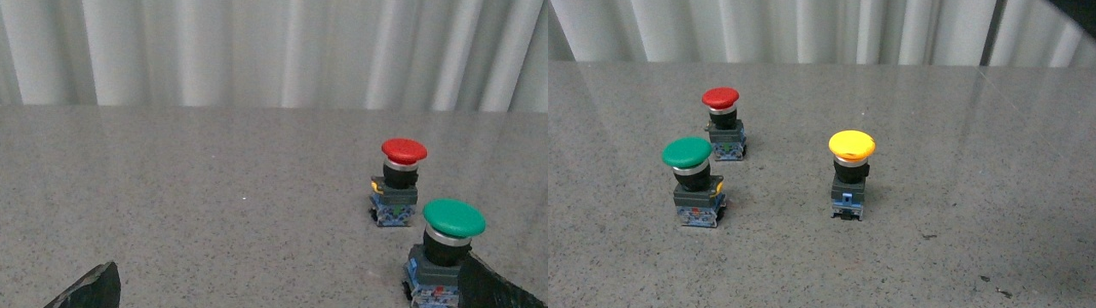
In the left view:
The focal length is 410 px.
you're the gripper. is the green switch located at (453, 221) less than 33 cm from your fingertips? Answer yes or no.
yes
